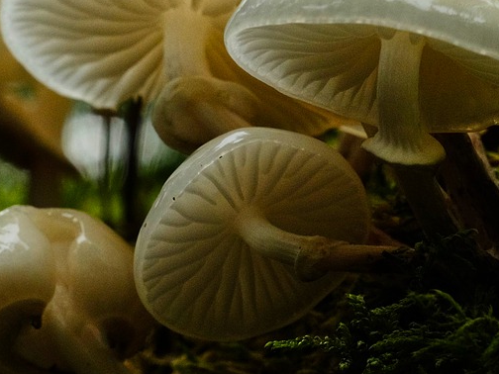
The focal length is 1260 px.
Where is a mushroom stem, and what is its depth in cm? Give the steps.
Location: (309, 248)
Endpoints: (239, 233), (406, 253)
Size in the image = √((406 − 239)² + (253 − 233)²) = 168 px
Real size ≈ 2.5 cm
Depth = focal length × real size ÷ size in the image = 1260 × 2.5 ÷ 168 = 18.8 cm
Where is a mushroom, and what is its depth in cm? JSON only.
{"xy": [406, 47], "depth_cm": 18.0}
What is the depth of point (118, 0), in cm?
23.3
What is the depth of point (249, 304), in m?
0.20
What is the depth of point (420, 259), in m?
0.18
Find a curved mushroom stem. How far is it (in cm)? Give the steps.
Location: (409, 132)
Endpoints: (386, 36), (430, 235)
Size in the image = √((430 − 386)² + (235 − 36)²) = 204 px
Real size ≈ 2.9 cm
Depth = focal length × real size ÷ size in the image = 1260 × 2.9 ÷ 204 = 17.9 cm
